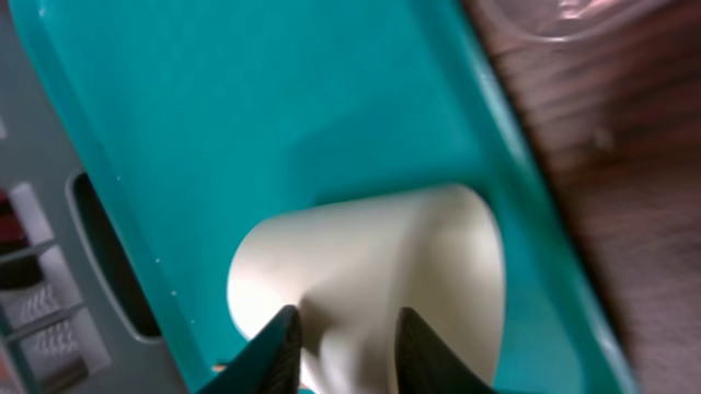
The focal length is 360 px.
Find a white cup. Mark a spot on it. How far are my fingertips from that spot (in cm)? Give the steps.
Where the fingertips would meet: pixel (347, 325), depth ≈ 9.5 cm
White cup: pixel (356, 258), depth ≈ 9.6 cm
Forward = object depth - fingertip depth = 9.6 - 9.5 = 0.1 cm
Right of the fingertips ≈ 0.3 cm
Down from the fingertips ≈ -1.8 cm
Distance = √(forward² + right² + down²) = √(0.1² + 0.3² + (-1.8)²) = 1.8 cm
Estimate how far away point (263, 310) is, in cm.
11.2
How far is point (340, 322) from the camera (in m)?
0.087
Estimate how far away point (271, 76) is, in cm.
17.2
